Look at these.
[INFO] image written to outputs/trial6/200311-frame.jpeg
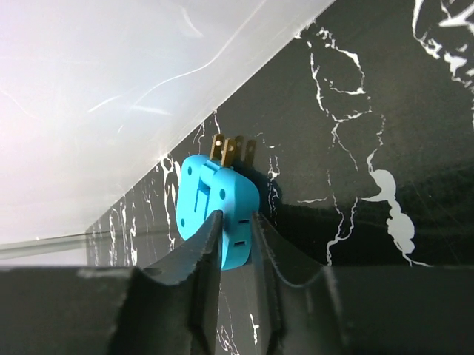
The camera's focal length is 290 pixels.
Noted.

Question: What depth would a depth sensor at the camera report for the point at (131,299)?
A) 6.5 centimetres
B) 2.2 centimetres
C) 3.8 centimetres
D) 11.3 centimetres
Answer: C

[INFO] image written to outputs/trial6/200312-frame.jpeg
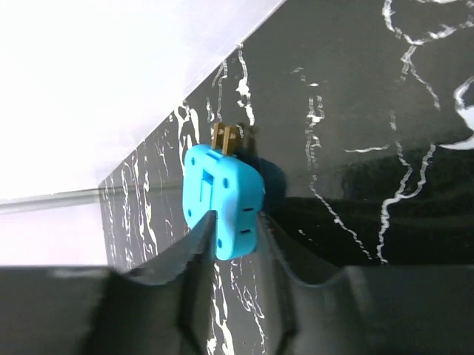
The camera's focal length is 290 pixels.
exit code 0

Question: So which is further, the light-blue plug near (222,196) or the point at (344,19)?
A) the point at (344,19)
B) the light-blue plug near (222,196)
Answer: B

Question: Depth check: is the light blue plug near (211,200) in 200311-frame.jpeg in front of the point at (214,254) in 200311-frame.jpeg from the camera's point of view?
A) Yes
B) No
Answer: B

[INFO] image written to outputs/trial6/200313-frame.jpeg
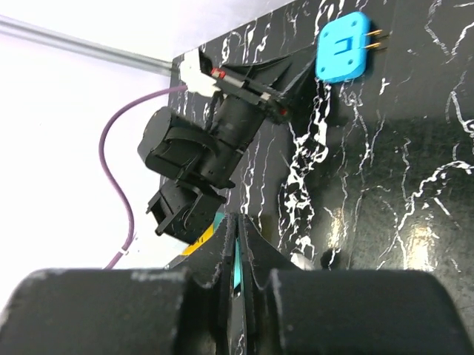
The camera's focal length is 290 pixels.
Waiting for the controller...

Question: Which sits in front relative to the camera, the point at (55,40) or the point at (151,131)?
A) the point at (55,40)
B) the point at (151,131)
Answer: B

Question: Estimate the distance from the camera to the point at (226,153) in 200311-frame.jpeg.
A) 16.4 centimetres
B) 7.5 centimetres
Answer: A

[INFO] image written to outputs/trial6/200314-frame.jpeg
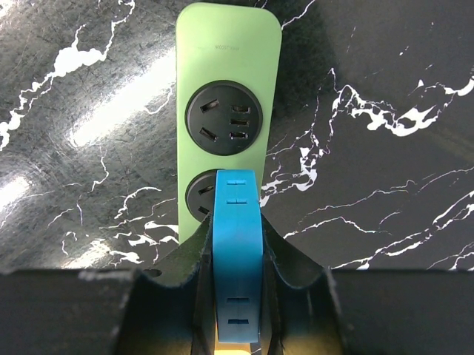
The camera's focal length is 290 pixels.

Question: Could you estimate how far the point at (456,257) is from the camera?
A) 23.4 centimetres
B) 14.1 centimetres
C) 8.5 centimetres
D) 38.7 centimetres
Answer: A

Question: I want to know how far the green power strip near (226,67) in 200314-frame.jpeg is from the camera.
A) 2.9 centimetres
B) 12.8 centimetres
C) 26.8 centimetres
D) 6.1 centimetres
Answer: B

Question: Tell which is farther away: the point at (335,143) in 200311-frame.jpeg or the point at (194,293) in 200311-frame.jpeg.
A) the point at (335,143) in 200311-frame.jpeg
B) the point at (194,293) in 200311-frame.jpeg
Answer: A

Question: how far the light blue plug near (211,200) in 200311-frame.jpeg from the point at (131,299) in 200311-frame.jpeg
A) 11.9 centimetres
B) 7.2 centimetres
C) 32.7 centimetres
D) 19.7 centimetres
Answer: A

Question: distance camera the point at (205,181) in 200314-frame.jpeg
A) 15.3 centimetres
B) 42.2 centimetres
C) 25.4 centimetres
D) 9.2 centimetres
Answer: A

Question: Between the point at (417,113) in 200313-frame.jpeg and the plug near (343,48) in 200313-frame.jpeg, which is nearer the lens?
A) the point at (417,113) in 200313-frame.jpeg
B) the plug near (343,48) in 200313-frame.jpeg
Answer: A

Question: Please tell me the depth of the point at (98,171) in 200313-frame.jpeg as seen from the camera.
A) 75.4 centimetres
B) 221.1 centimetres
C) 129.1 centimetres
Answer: A

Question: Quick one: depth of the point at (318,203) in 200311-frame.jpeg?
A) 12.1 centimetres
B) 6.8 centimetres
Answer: A

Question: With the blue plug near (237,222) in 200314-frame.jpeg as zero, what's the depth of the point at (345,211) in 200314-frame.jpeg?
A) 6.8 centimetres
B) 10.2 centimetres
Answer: B

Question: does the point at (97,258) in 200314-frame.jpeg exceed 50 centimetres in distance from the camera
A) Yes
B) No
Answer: B

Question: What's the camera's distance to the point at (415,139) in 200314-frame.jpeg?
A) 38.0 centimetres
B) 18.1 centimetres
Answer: B

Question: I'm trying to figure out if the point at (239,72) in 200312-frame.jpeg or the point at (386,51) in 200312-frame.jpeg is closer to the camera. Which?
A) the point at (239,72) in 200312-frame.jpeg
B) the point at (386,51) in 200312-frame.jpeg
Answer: B

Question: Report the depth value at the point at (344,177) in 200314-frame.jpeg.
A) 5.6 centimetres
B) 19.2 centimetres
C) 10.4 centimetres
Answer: B

